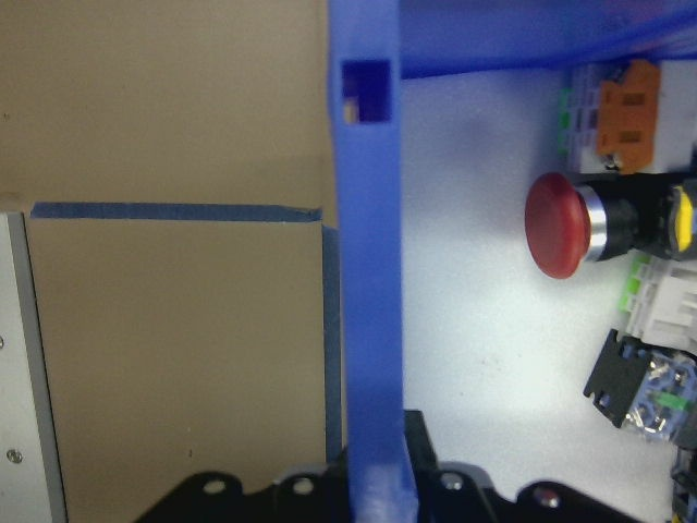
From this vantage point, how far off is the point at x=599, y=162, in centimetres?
24.2 centimetres
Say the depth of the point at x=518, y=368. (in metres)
0.304 metres
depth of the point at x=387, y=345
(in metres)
0.093 metres
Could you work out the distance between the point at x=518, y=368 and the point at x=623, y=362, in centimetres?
5.7 centimetres
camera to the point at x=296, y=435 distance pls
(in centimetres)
32.5 centimetres
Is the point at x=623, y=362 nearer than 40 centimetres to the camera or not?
yep
